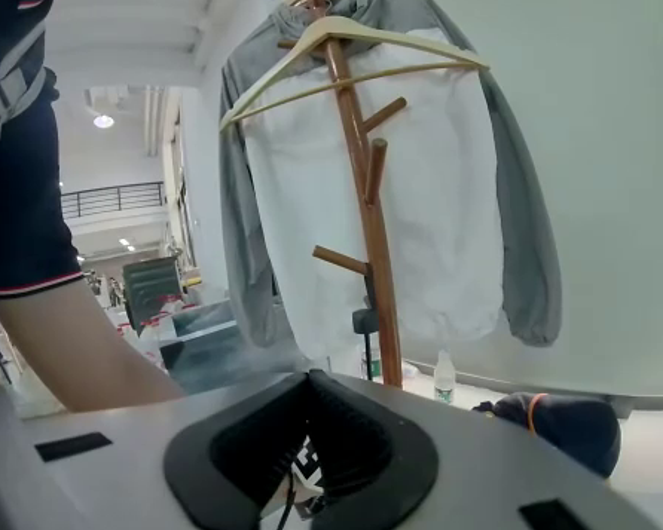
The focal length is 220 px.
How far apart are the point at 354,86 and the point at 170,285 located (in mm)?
2032

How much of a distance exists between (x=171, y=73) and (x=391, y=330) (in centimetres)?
245.8

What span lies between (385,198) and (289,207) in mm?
166

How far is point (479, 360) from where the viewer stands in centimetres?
64.1

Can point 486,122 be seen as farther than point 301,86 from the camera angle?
No

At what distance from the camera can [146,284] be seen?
1527 millimetres

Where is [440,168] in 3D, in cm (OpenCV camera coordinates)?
(16.2, -14.0, 30.2)

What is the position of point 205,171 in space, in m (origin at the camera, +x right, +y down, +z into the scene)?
(-1.099, -0.832, 1.717)

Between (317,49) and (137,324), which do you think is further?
(137,324)

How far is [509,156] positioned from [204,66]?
93.37 inches

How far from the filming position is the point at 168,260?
1.694 meters

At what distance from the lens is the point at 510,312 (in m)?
0.329

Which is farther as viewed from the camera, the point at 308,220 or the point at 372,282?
the point at 308,220

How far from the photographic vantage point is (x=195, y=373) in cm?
48.8

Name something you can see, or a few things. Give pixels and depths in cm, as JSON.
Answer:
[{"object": "rack", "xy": [373, 236], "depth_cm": 31.5}]

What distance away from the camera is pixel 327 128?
359mm

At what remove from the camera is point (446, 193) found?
30.4 centimetres

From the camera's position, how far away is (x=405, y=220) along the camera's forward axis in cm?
33.2
